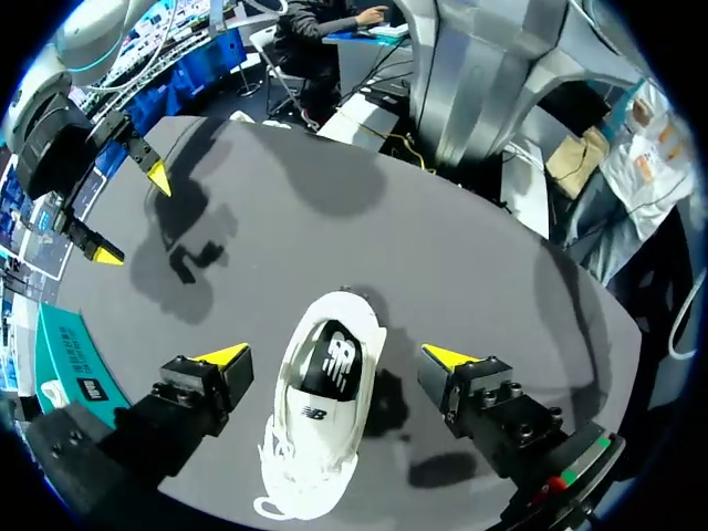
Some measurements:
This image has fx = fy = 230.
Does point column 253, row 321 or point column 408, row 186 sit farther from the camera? point column 408, row 186
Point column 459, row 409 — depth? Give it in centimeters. roughly 6.4 centimetres
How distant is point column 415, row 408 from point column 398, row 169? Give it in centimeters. roughly 34.4 centimetres
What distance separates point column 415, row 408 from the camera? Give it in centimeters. roughly 23.6 centimetres
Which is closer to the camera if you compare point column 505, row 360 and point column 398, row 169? point column 505, row 360
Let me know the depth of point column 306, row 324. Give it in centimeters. roughly 19.1 centimetres
